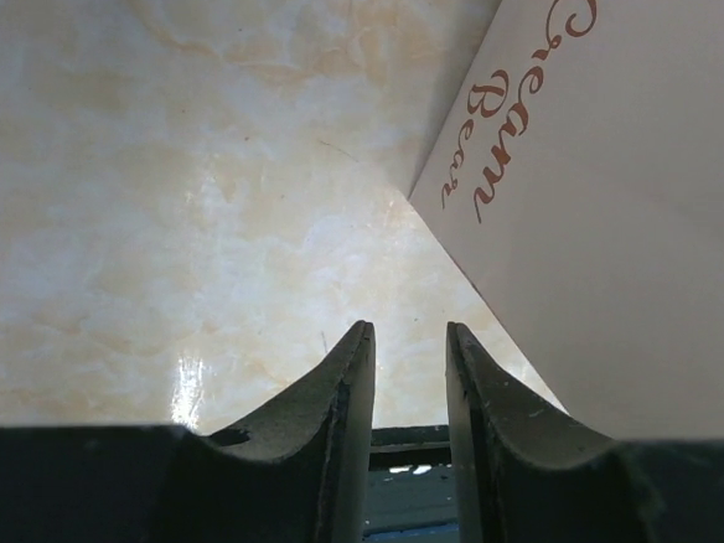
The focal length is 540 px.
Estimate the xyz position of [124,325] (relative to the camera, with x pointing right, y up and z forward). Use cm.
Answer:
(-10.4, -2.4, 24.7)

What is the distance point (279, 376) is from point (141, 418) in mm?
69

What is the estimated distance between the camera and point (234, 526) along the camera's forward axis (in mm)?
48

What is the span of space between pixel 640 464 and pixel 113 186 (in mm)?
220

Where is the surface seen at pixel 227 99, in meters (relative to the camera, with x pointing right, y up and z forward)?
(-0.051, 0.066, 0.208)

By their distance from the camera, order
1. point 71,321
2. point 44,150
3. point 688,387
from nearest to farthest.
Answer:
point 688,387 < point 44,150 < point 71,321

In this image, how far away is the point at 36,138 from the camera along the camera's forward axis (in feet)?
0.66

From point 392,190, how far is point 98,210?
4.75 inches

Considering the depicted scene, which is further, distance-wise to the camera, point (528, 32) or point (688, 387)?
point (528, 32)

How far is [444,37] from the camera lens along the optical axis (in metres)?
0.21

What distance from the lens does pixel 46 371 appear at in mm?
248

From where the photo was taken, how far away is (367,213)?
0.25m

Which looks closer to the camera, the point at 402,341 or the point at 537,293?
the point at 537,293

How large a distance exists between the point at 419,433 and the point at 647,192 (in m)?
0.24

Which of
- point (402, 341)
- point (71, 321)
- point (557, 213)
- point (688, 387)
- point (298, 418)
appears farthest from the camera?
point (402, 341)

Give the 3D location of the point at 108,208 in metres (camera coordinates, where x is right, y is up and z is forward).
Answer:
(-0.099, 0.025, 0.219)

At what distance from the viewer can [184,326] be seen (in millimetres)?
254

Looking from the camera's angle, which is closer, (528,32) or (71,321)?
(528,32)

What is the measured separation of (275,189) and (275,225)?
17 mm

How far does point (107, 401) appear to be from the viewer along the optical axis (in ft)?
0.87

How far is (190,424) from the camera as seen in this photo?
11.16 inches

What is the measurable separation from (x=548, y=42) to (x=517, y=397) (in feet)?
0.44

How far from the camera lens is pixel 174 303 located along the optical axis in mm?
247
